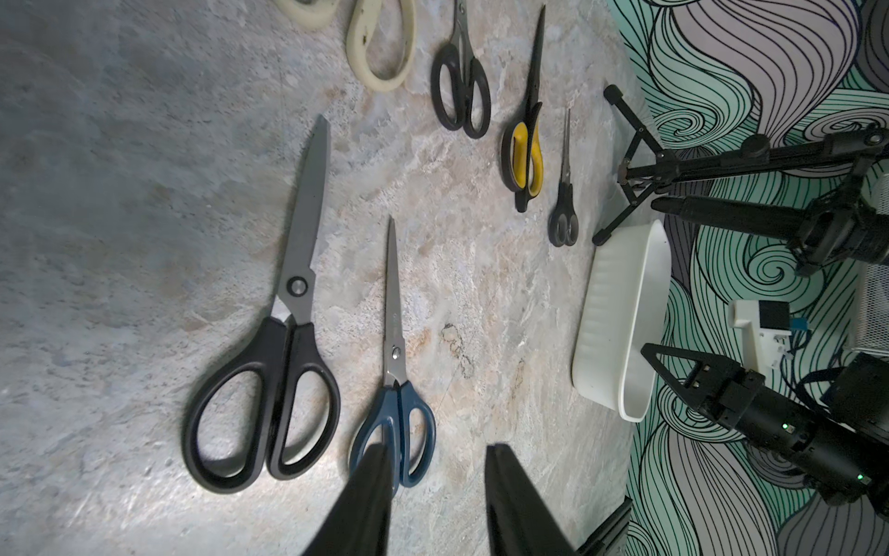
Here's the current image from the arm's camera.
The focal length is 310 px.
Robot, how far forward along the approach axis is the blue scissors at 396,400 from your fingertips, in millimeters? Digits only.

87

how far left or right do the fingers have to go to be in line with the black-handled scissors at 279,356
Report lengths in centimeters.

left: 7.6

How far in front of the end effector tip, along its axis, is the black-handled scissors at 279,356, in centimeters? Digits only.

5.6

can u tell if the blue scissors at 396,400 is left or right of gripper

left

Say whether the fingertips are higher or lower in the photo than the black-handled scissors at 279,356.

lower

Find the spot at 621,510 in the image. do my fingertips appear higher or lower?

higher

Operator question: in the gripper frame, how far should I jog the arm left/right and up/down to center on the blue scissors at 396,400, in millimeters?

left: 27, down: 67

